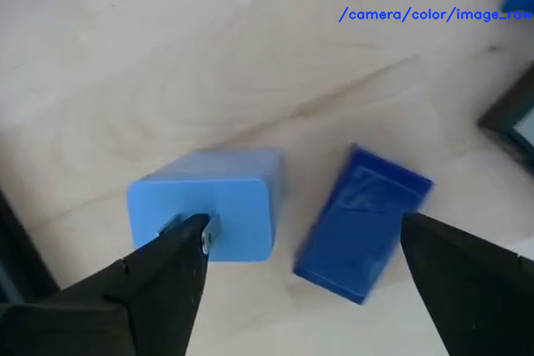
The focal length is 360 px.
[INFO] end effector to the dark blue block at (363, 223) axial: 1.2 in
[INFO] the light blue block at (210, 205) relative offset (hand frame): 1.1 in left, then 0.3 in up, then 0.0 in back
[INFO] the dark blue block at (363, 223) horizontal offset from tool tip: 1.1 in right
